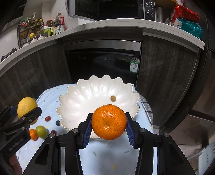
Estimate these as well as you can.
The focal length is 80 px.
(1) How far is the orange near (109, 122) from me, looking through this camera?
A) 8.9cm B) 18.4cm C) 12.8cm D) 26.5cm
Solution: A) 8.9cm
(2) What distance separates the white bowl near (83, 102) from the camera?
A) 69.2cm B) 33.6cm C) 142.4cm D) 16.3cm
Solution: B) 33.6cm
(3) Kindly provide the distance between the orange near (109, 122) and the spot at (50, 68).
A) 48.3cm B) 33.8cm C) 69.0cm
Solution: C) 69.0cm
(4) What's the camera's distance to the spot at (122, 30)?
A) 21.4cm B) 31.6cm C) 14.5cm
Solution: B) 31.6cm
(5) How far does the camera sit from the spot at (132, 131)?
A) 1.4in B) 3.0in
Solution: B) 3.0in
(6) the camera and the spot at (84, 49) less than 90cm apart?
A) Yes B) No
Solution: A) Yes
